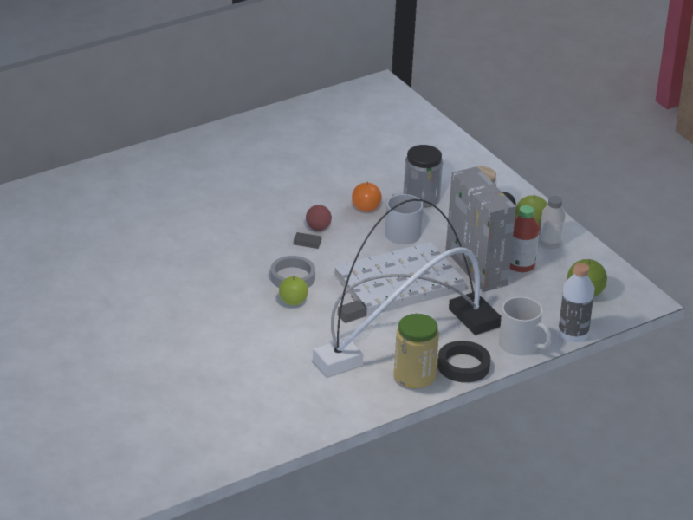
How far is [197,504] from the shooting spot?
3.991 metres

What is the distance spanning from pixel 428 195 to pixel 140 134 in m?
0.696

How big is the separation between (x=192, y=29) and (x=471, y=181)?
795mm

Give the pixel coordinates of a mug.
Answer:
(522,327)

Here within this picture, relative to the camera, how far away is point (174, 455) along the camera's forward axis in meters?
4.074

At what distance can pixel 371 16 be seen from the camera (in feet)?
16.915

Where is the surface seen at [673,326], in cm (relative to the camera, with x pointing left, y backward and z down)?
(-85.6, -562.7, 17.4)

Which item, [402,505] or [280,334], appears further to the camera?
[402,505]

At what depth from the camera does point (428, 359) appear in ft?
13.855

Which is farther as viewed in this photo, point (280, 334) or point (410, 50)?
point (410, 50)

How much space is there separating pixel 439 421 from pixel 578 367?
0.430 metres

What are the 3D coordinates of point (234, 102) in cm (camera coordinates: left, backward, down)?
(26.4, -505.6, -37.0)

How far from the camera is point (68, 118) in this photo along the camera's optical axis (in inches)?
189.23

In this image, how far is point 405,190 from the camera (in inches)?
188.28

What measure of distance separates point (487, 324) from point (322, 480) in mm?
845

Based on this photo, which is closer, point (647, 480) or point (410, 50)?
point (647, 480)

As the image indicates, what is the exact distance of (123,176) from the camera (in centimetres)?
484.4

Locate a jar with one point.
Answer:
(416, 351)

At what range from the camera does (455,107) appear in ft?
21.263
